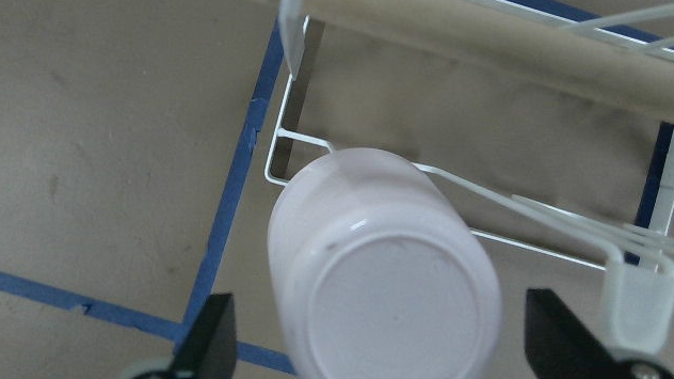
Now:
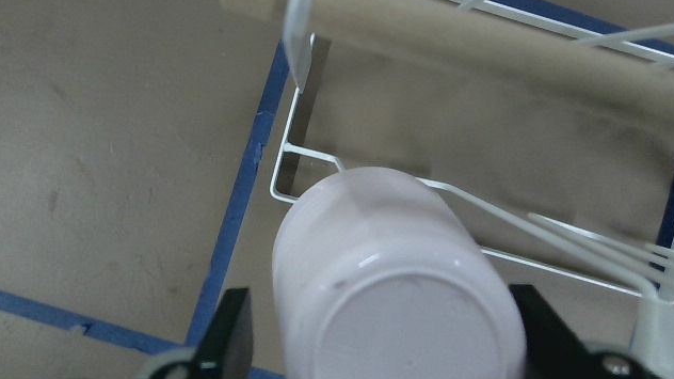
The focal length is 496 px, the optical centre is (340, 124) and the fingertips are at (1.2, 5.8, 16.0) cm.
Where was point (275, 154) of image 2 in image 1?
[269, 139]
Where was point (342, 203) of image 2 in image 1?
[334, 177]
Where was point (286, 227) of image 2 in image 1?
[280, 203]
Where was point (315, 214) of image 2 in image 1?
[308, 188]
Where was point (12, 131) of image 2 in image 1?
[13, 118]
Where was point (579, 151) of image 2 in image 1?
[562, 135]
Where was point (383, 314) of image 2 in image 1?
[371, 273]
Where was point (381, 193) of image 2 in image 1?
[370, 168]
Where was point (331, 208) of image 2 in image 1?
[323, 183]
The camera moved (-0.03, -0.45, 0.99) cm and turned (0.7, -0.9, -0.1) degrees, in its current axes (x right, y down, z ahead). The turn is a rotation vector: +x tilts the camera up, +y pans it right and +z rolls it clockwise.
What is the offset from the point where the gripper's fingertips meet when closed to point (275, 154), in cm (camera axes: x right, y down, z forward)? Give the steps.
Same point in image 1: (269, 139)
Lens distortion: small
With the camera's turn undone = (269, 139) rotated by (-0.7, 0.9, 0.1) degrees = (277, 145)
Parallax in y = 145 - 154 = -9 px, too small to triangulate
Depth by eye ≈ 26.7 cm
Right of the camera = (x - centre x) · depth / focal length = (275 - 340) · 26.7 / 496 = -3.5 cm
Down from the camera = (y - centre y) · depth / focal length = (154 - 124) · 26.7 / 496 = 1.6 cm
From the fingertips = (right, down, depth) - fingertips = (-3.5, 1.6, 26.7) - (1.2, 5.8, 16.0) = (-4.7, -4.2, 10.7) cm
If I closed now, would that point be between the fingertips? no
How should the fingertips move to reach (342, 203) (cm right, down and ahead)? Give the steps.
Same point in image 1: (334, 177)
Lens distortion: small
With the camera's turn undone = (334, 177) rotated by (-0.7, 0.9, 0.1) degrees = (342, 183)
Parallax in y = 183 - 203 = -20 px
Pixels from centre = 183 - 124 = 59 px
Depth = (focal length · move down - pixels from centre · move ahead) / parallax = (496 · (-0.45) - 59 · 0.99) / (-20) = (-223.2 - 58.41) / (-20) = -281.61 / (-20) = 14.1 cm
Right of the camera = (x - centre x) · depth / focal length = (342 - 340) · 14.1 / 496 = 0.1 cm
Down from the camera = (y - centre y) · depth / focal length = (203 - 124) · 14.1 / 496 = 2.2 cm
From the fingertips = (right, down, depth) - fingertips = (0.1, 2.2, 14.1) - (1.2, 5.8, 16.0) = (-1.1, -3.6, -1.9) cm
If I closed now, would that point be between the fingertips? no
